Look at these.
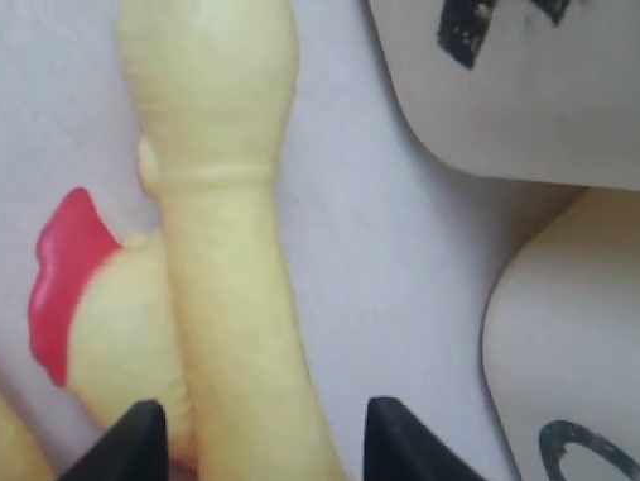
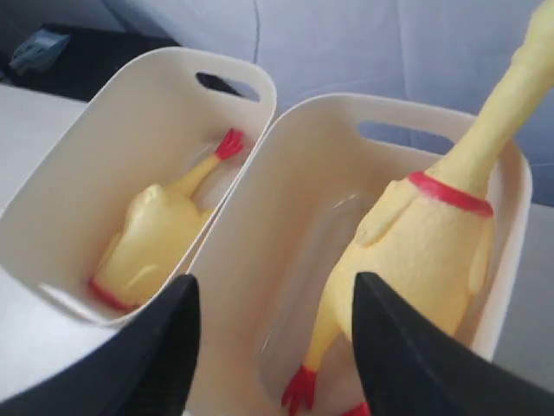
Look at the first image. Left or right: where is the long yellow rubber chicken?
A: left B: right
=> A: left
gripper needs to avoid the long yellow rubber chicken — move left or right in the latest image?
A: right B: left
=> B: left
